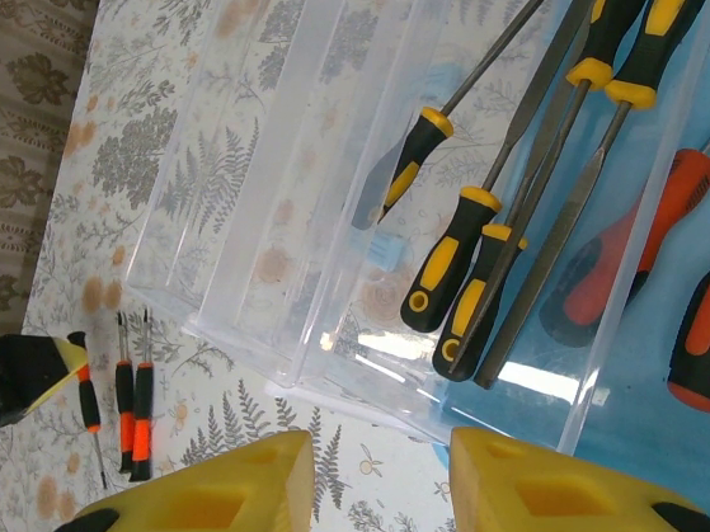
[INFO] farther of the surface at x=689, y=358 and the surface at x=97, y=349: The surface at x=97, y=349.
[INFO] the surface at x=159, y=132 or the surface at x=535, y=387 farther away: The surface at x=159, y=132.
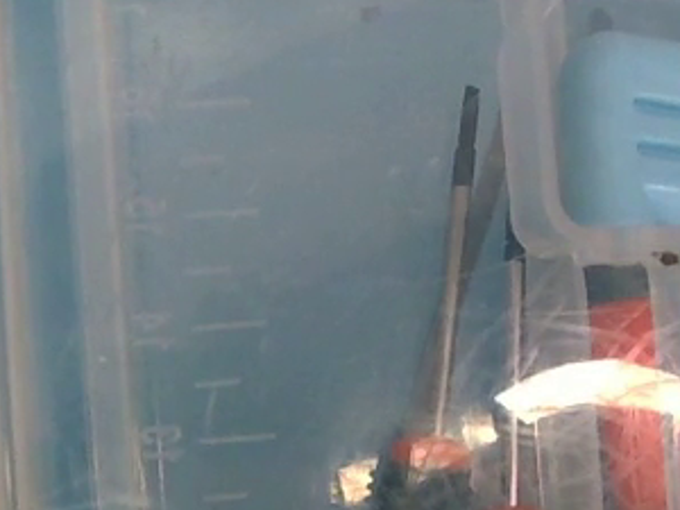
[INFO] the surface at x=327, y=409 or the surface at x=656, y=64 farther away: The surface at x=327, y=409.
